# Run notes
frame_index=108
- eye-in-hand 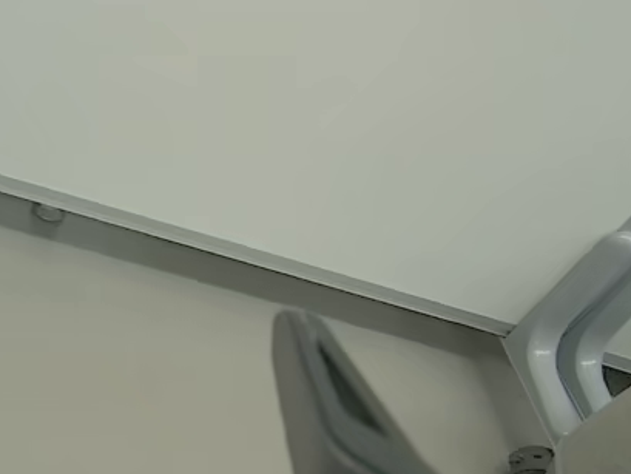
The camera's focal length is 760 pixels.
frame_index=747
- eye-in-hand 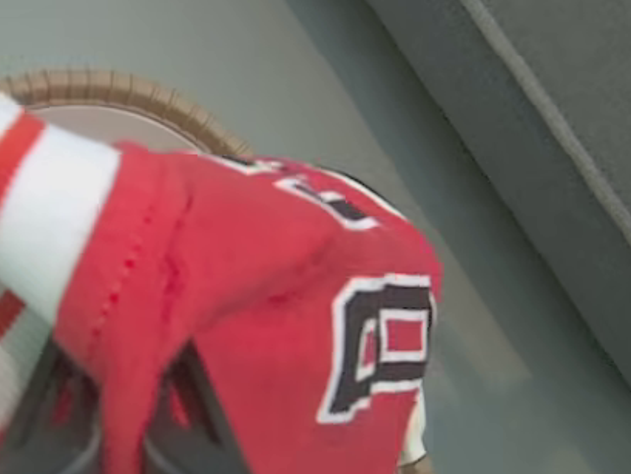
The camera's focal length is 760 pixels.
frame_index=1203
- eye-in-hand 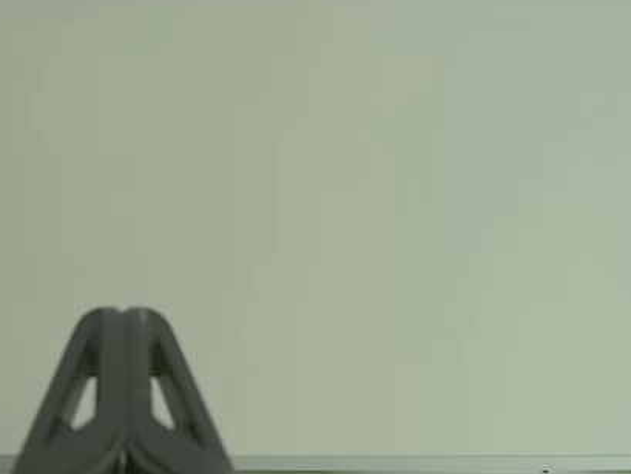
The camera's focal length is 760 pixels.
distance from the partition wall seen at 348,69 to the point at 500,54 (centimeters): 12
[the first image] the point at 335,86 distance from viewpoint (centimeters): 72
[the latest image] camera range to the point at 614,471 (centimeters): 97
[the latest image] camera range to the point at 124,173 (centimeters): 67
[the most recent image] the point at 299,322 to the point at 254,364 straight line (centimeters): 7
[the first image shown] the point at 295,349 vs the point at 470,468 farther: point at 470,468
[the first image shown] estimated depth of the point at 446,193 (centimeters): 83
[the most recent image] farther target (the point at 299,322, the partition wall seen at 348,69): point at 299,322
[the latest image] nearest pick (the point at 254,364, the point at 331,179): point at 331,179
